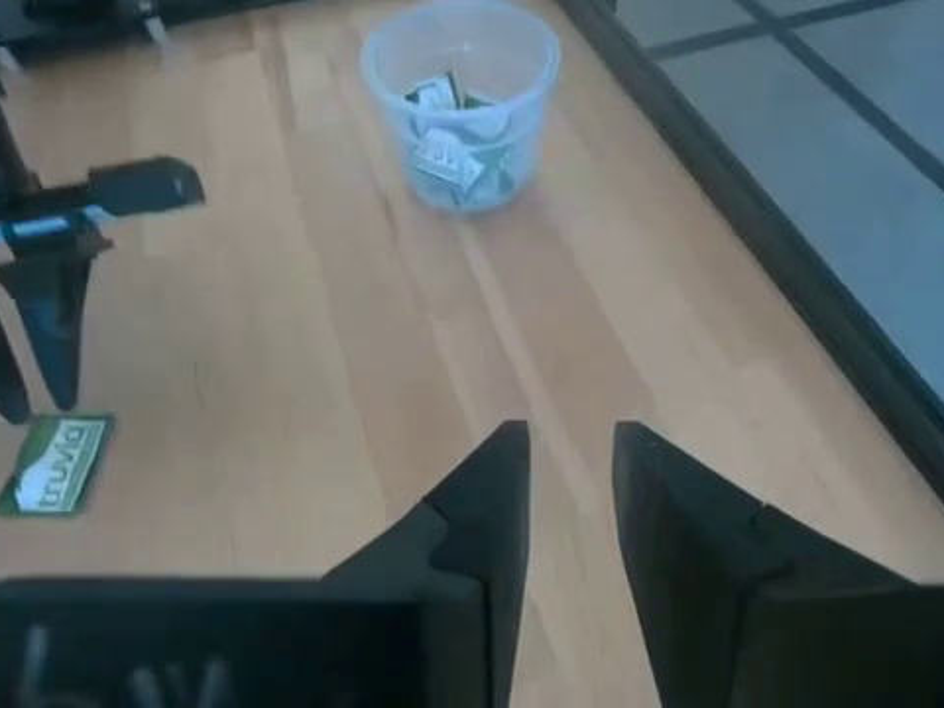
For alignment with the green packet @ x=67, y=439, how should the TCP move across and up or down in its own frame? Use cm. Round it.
23 centimeters to the left / 9 centimeters down.
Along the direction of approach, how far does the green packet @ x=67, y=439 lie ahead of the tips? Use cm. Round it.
18 centimeters.
